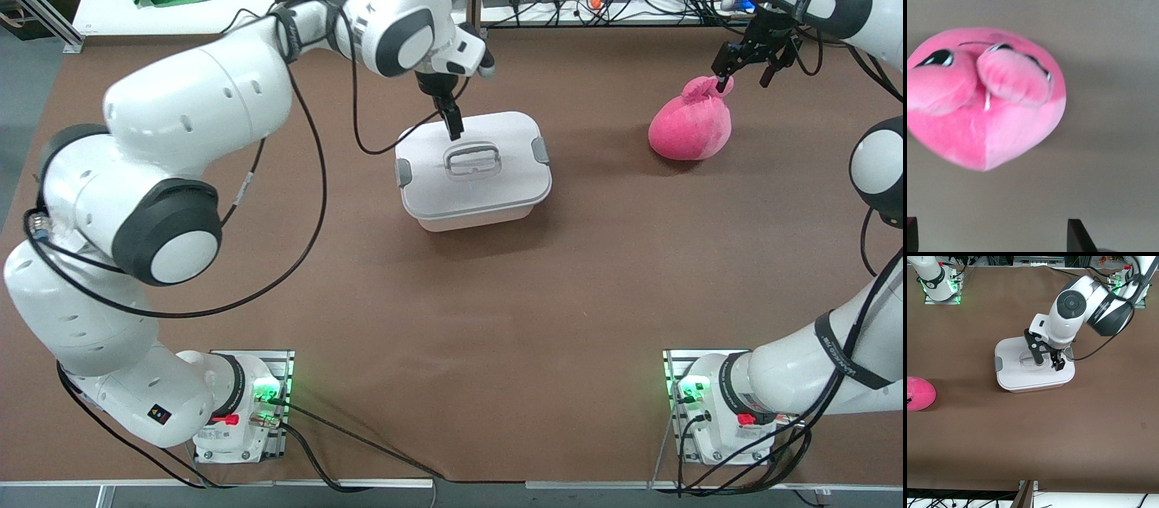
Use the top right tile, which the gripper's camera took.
Input: Need to align with the toy at (981,95): what's my horizontal and vertical correction?
A) left 0.5 in, up 3.3 in
B) left 0.5 in, down 3.3 in
Output: A)
Input: Would the toy at (981,95) remain out ahead of the end effector after it moves 0.83 in forward?
A) Yes
B) No
Output: A)
